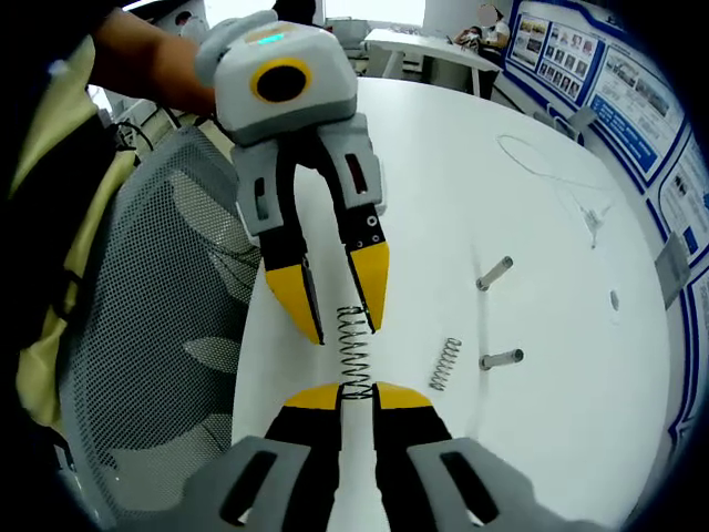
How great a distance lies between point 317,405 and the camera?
0.262 feet

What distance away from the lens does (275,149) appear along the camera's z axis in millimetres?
117

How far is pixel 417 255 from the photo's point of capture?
25.5cm

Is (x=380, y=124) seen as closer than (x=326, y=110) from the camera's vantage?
No

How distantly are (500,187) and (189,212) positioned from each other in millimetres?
437

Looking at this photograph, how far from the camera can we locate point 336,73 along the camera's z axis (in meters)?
0.079

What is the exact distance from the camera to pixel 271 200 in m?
0.118

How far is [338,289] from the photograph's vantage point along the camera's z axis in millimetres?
235

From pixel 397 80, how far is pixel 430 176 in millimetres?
496

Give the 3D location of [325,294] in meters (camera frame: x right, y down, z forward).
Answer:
(-0.034, 0.020, 0.233)

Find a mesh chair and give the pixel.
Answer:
[165,288]

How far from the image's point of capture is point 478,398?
0.188 metres

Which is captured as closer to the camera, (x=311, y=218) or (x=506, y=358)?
(x=506, y=358)

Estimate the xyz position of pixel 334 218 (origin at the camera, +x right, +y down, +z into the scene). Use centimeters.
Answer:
(-3.0, -6.7, 27.4)

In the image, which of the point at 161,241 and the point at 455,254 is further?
the point at 455,254

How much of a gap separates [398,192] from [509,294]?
0.193 metres

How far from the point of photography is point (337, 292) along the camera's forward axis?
234 mm

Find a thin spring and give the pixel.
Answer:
[351,347]

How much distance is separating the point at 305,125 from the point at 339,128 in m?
0.020
